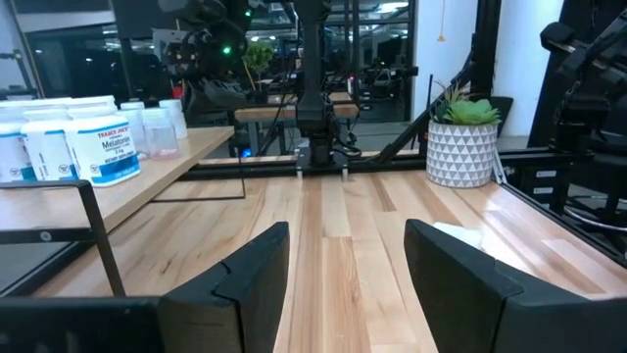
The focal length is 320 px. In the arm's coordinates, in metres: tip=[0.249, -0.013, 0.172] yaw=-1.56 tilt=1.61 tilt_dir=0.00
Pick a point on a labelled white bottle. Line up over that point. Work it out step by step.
Labelled white bottle: at (42, 130)
Spot straight below the gripper: below the picture
Error right in the picture ≈ -0.260 m
Error up in the picture ≈ 0.188 m
Picture right, in the arm's axes = (cos(yaw), sin(yaw)) = (cos(-1.56), sin(-1.56)) = (0.011, -1.000)
Picture up, in the arm's axes = (-sin(yaw), cos(yaw)) = (1.000, 0.011)
Move = error right × picture right + error up × picture up = -0.260 × (0.011, -1.000) + 0.188 × (1.000, 0.011) = (0.185, 0.262) m
Target = tip + move = (0.249, -0.013) + (0.185, 0.262) = (0.434, 0.249) m
Length of the move = √(0.185² + 0.262²) = 0.321 m
Lined up before the move (within 0.02 m)? 0.321 ≥ 0.02, so no
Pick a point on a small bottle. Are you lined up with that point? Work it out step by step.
Small bottle: at (158, 126)
Spot straight below the gripper: below the picture
Error right in the picture ≈ -0.205 m
Error up in the picture ≈ 0.292 m
Picture right, in the arm's axes = (cos(yaw), sin(yaw)) = (cos(-1.56), sin(-1.56)) = (0.011, -1.000)
Picture up, in the arm's axes = (-sin(yaw), cos(yaw)) = (1.000, 0.011)
Move = error right × picture right + error up × picture up = -0.205 × (0.011, -1.000) + 0.292 × (1.000, 0.011) = (0.290, 0.208) m
Target = tip + move = (0.249, -0.013) + (0.290, 0.208) = (0.539, 0.195) m
Length of the move = √(0.290² + 0.208²) = 0.357 m
Lined up (within 0.02 m)? 0.357 ≥ 0.02, so no
